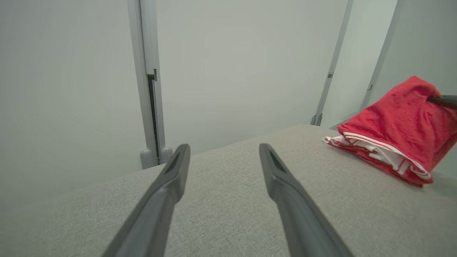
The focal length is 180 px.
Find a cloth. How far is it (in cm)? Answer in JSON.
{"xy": [400, 134], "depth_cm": 34.4}
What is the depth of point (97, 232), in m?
0.194
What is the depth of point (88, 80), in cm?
44.2
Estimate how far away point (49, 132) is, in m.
0.435
